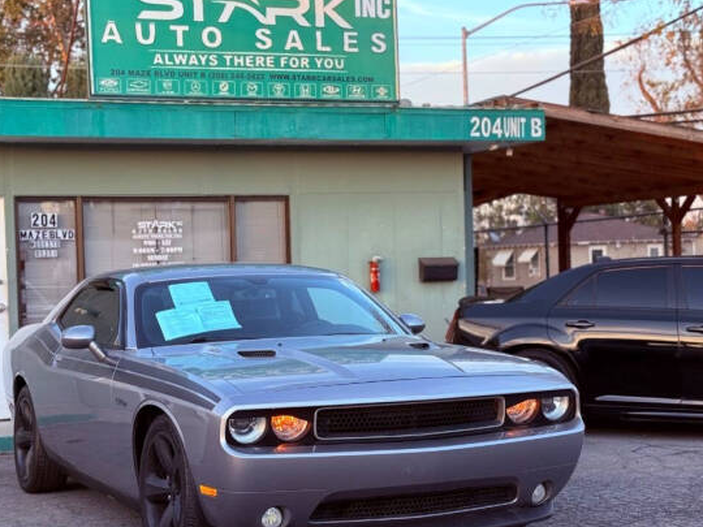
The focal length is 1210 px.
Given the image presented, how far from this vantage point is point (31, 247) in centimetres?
1219

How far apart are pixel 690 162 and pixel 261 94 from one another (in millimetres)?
7401

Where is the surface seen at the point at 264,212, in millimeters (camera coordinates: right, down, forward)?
(-941, -552, 13132)

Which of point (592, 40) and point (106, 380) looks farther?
point (592, 40)

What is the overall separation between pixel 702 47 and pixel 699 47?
827 millimetres

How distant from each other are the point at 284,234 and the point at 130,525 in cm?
665

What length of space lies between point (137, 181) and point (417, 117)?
3031 mm

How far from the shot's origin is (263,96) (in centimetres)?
1269

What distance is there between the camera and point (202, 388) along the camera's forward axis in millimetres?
5330

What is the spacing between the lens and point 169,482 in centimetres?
562

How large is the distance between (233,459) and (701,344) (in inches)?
221

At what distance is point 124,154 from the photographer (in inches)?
493

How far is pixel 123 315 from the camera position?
6.74m

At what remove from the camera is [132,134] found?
11804mm

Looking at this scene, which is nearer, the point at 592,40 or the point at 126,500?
the point at 126,500

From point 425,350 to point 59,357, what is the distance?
246 cm

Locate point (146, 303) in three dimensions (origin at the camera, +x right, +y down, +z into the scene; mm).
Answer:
(-1153, 227, 6760)

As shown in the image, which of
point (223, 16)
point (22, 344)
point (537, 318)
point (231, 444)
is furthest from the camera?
point (223, 16)

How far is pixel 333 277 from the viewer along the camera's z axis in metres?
7.43

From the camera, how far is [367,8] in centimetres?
1337

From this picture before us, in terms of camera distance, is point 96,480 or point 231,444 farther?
point 96,480

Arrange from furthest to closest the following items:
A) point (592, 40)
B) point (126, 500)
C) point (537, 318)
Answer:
1. point (592, 40)
2. point (537, 318)
3. point (126, 500)

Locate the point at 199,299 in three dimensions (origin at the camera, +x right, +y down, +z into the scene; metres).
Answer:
(-0.85, 0.21, 6.78)
